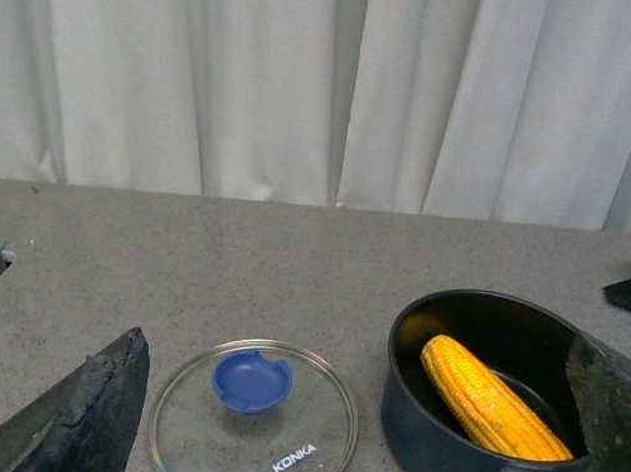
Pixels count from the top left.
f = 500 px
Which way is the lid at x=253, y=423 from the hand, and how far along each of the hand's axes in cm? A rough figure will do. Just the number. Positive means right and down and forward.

(-5, 26, 21)

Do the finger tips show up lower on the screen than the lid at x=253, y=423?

no

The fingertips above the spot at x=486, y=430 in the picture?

yes

